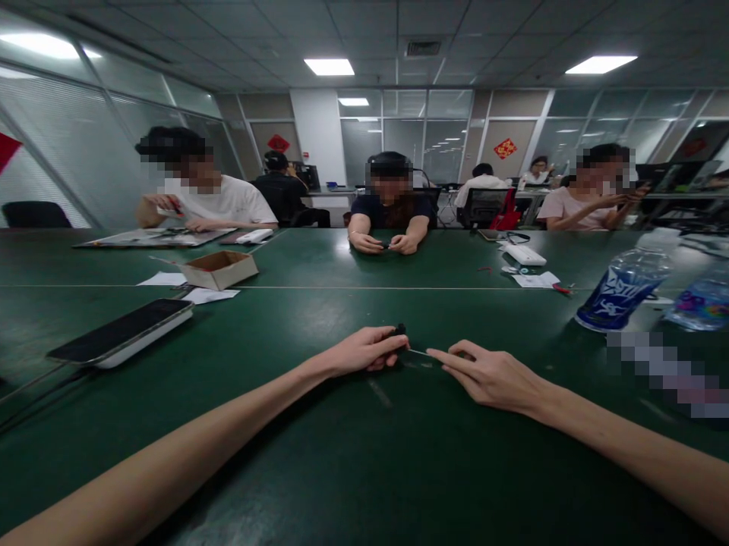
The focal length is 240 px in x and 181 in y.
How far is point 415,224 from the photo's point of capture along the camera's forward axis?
3.028ft

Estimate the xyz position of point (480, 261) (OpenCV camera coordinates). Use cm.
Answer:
(35.8, -4.6, 68.8)

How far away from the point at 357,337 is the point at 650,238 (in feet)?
1.489

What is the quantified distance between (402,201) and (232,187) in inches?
32.18

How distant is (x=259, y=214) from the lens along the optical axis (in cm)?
124.6

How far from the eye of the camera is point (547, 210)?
1.224 m

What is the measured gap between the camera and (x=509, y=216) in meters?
1.987

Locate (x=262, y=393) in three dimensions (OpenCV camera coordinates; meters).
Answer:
(-0.104, 0.166, 0.258)

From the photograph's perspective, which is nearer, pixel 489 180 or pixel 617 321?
pixel 617 321

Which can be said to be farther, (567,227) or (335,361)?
(567,227)

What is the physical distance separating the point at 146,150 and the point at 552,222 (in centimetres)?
192.5

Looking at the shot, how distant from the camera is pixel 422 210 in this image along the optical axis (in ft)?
3.469

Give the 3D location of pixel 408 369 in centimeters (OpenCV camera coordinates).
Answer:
(6.4, 18.3, 33.2)

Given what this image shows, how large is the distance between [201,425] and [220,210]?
4.359 ft

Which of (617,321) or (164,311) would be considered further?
(164,311)

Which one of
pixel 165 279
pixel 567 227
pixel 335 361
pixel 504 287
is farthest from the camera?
pixel 567 227

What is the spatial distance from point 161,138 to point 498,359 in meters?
1.491

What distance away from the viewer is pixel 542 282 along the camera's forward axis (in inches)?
21.79

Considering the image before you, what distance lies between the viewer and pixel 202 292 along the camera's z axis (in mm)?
585

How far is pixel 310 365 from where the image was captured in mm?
291

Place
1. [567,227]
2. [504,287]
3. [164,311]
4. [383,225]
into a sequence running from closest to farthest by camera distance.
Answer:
[164,311] → [504,287] → [383,225] → [567,227]

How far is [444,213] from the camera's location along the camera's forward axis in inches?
121.28

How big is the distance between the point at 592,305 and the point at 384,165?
3.121ft
